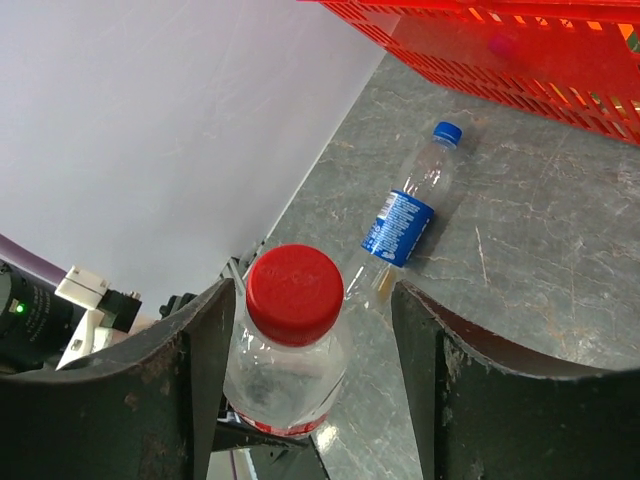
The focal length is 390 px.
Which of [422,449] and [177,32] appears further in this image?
[177,32]

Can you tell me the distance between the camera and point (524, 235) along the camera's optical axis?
0.378 metres

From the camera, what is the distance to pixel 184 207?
724 mm

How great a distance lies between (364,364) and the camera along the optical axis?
0.475 meters

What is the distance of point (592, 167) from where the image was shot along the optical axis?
1.152ft

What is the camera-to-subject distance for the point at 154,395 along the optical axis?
7.5 cm

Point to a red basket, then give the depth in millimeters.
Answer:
(520, 60), 282 millimeters

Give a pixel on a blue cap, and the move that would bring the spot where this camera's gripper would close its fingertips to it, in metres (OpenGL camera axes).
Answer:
(449, 133), offset (0.150, 0.139, -0.290)

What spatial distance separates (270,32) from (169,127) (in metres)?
0.225

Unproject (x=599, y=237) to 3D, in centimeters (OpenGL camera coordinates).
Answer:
(23.9, 0.3, -33.0)

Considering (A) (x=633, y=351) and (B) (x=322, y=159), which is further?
(B) (x=322, y=159)

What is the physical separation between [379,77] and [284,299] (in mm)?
588

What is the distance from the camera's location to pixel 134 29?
0.555 metres

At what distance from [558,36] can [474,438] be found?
0.236m

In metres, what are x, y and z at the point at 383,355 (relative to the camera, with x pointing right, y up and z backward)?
(0.076, -0.133, -0.458)

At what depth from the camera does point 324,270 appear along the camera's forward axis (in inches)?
5.56

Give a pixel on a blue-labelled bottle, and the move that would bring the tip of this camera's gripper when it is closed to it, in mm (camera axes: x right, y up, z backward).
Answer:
[400,225], offset (93, 35, -285)

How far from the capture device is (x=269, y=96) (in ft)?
2.228

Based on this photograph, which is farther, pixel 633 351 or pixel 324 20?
pixel 324 20

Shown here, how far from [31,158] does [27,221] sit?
4.30 inches
